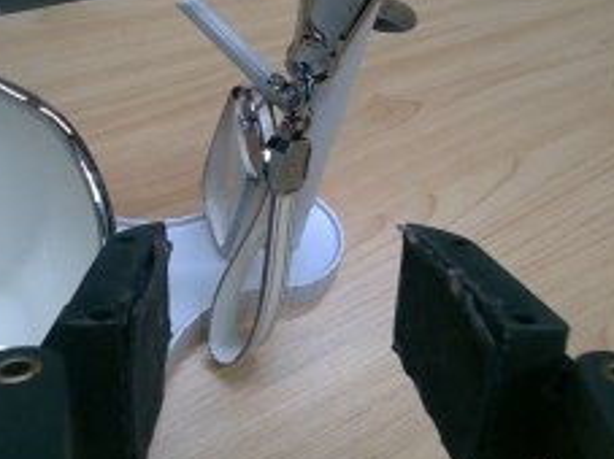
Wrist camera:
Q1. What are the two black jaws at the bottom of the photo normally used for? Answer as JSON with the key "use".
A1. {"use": "gripping objects"}

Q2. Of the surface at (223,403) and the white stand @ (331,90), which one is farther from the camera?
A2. surface at (223,403)

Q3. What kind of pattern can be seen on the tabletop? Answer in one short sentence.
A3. The tabletop has a light wood grain pattern.

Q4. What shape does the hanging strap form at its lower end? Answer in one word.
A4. Loop

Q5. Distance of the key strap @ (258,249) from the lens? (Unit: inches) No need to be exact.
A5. 8

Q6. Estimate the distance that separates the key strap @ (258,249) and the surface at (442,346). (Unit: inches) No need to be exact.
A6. 5

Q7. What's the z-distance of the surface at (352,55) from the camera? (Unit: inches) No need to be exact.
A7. 7

